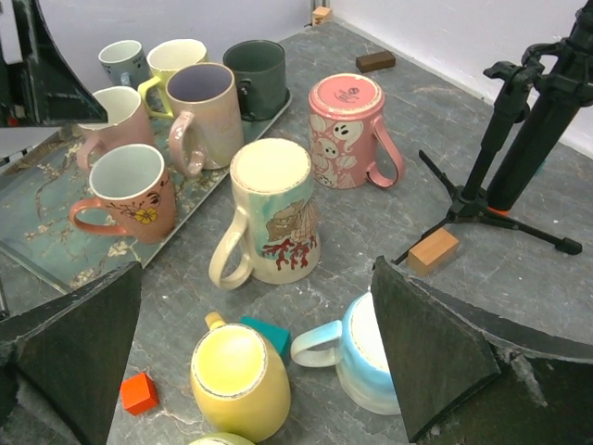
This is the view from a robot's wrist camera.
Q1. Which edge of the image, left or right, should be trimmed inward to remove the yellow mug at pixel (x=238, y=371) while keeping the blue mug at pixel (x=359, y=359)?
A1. Left.

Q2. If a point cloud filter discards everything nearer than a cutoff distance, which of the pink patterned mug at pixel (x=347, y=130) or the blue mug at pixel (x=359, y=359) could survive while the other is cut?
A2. The pink patterned mug.

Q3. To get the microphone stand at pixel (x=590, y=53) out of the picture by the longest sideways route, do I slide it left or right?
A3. Left.

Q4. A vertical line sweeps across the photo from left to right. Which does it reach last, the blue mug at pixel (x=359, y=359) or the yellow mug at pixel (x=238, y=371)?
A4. The blue mug.

